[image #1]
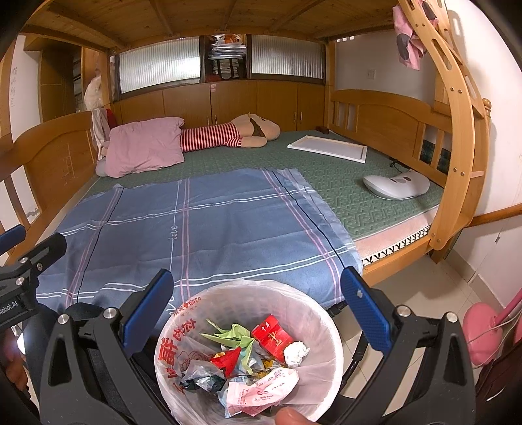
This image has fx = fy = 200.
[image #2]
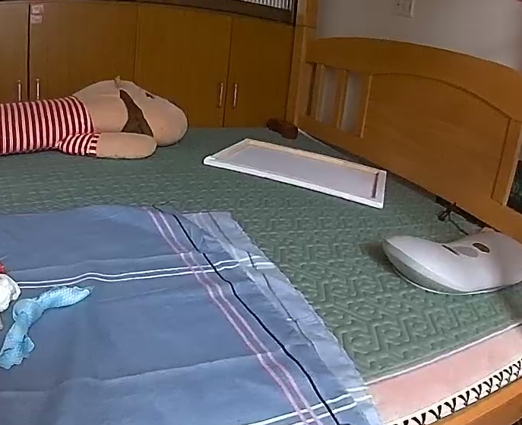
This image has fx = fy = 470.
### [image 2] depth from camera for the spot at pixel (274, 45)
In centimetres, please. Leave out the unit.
189.4

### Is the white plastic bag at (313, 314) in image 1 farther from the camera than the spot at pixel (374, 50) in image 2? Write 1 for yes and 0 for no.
0

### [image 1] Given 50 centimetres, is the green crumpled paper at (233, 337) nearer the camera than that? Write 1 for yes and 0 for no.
1

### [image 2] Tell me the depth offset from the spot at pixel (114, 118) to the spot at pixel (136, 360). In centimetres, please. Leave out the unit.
-80.6

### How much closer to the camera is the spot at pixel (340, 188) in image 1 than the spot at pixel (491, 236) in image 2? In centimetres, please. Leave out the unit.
22.3

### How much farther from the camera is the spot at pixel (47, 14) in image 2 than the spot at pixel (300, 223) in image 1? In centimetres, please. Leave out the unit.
83.7

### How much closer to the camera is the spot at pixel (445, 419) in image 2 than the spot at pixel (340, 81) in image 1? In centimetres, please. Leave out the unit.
91.5

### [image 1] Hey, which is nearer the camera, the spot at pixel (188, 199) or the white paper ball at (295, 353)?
white paper ball at (295, 353)

